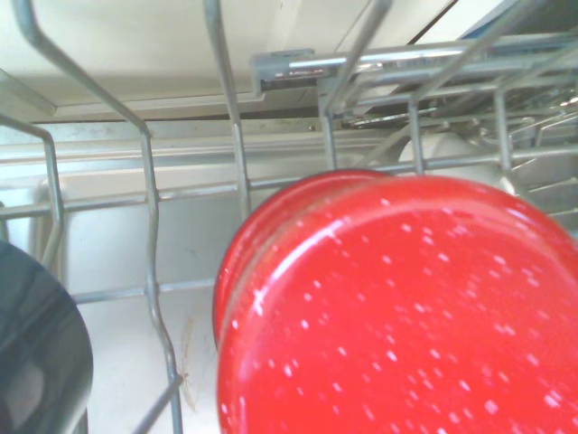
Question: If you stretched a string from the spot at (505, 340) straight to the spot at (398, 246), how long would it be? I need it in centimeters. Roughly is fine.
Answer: About 3 cm, straight-line.

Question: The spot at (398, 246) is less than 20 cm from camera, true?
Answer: Yes

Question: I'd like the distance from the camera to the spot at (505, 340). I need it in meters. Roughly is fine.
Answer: It's 0.10 m away.

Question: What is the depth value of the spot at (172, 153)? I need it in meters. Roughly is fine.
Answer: Close to 0.48 m.

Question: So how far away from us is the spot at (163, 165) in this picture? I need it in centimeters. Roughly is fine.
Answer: 48 cm, roughly.

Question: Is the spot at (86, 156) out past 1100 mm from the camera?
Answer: No

